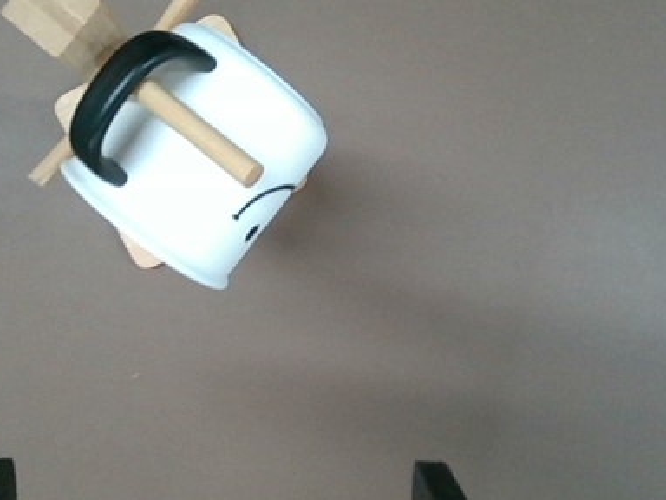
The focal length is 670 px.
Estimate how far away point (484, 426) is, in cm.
56.1
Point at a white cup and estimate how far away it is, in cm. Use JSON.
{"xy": [179, 205], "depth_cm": 27.6}
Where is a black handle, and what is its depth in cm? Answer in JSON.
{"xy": [144, 52], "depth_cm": 24.2}
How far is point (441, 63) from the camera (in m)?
0.560
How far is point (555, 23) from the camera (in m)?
0.556
